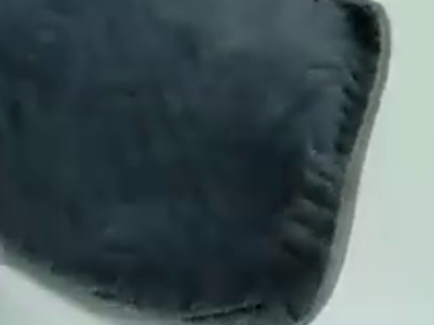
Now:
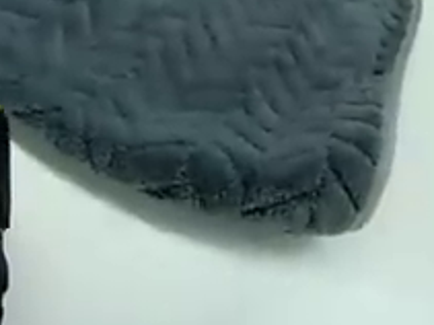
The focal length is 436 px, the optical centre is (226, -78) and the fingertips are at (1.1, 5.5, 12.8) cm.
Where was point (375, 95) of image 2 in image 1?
[333, 177]
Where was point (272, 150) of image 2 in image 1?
[219, 250]
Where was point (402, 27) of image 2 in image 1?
[365, 95]
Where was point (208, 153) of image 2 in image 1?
[152, 256]
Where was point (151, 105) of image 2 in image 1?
[95, 199]
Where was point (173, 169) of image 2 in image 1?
[116, 274]
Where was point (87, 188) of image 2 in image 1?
[39, 282]
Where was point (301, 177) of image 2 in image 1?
[246, 283]
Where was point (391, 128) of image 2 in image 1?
[347, 215]
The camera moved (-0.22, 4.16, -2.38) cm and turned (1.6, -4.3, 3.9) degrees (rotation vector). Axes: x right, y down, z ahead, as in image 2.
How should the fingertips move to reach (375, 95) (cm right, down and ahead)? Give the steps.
Match in image 1: (333, 177)
Lens distortion: too large to triangulate
Depth: about 19.5 cm
Right of the camera: about 7.4 cm
Down from the camera: about 8.6 cm
Offset = (right, down, depth) - fingertips = (7.4, 8.6, 19.5) - (1.1, 5.5, 12.8) = (6.3, 3.1, 6.7) cm
Between the fingers? no
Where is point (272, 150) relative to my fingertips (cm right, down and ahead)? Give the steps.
Match in image 1: (219, 250)
Lens distortion: too large to triangulate
Depth: about 15.1 cm
Right of the camera: about 1.8 cm
Down from the camera: about 8.8 cm
Offset = (right, down, depth) - fingertips = (1.8, 8.8, 15.1) - (1.1, 5.5, 12.8) = (0.7, 3.3, 2.3) cm
Between the fingers? no
